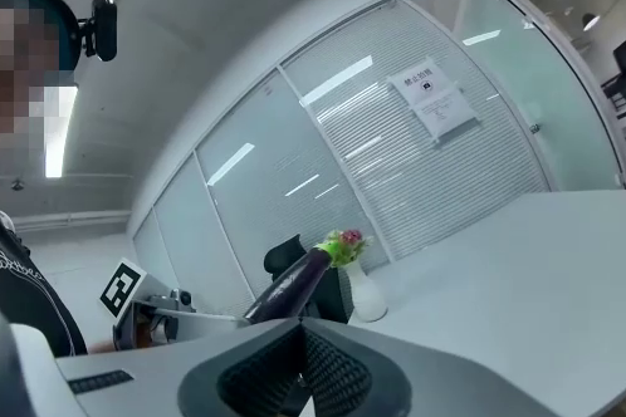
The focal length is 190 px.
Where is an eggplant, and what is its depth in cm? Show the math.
Pixel: (289, 293)
Edge pixels: (278, 278), (305, 304)
Size in pixels = sqrt((305 - 278)^2 + (304 - 278)^2) = 37 px
Real size: about 3.7 cm
Distance = focal length * real size / size in pixels = 190 * 3.7 / 37 = 19.0 cm
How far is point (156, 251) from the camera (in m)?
2.137
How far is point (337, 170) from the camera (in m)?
1.139
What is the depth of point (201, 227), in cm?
168.1
